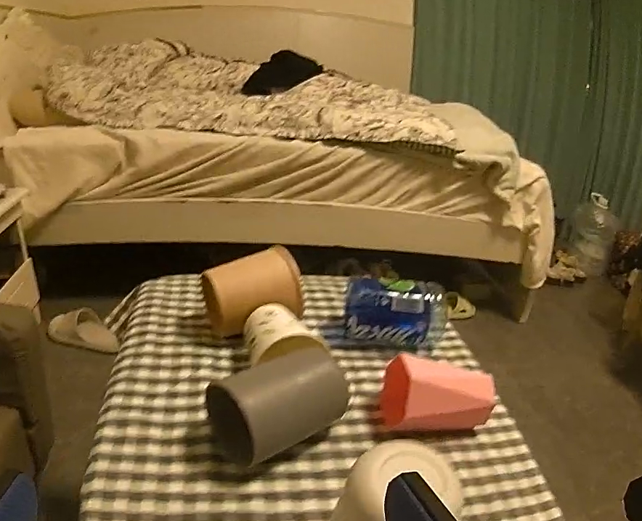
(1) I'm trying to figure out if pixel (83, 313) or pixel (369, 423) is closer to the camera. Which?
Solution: Pixel (369, 423)
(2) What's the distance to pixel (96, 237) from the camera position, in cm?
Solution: ~126 cm
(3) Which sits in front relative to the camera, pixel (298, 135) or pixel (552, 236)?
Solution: Pixel (298, 135)
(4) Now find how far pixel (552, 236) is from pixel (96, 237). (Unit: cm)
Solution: ~158 cm
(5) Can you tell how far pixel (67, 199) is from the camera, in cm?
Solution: ~120 cm
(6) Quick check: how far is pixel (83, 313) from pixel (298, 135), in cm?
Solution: ~87 cm
